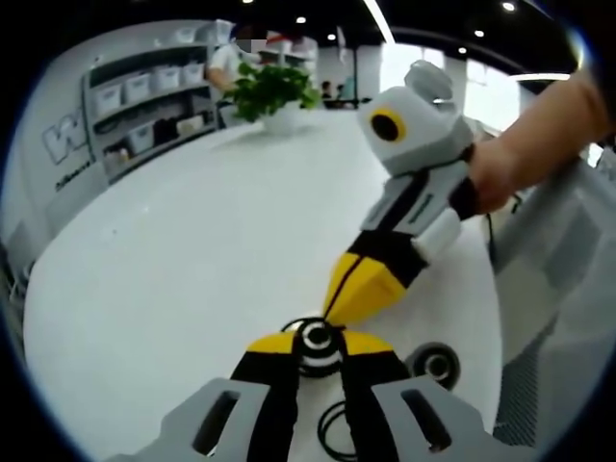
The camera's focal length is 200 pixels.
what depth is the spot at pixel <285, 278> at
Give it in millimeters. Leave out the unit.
187
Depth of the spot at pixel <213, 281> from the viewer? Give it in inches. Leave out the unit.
7.2
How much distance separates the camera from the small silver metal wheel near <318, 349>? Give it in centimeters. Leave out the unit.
11.1
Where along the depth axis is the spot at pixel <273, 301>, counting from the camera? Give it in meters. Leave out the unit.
0.167
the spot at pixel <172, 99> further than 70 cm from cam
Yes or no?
Yes
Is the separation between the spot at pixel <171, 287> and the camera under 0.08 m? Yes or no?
No
